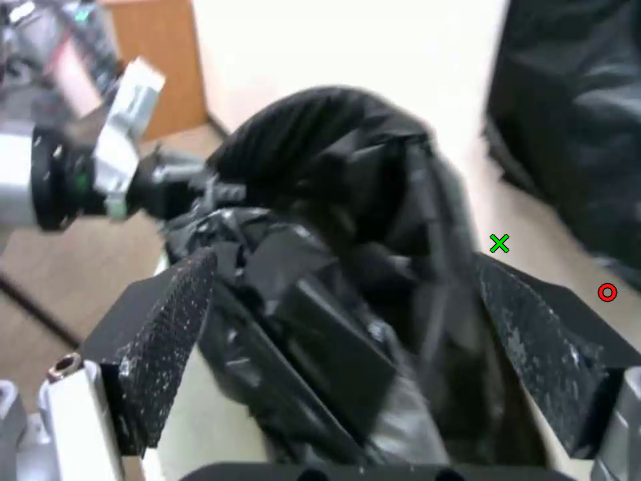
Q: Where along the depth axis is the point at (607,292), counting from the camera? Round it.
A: Roughly 0.43m.
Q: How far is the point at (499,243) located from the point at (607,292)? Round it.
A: Roughly 0.15m.
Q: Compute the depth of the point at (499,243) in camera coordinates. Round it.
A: Roughly 0.54m.
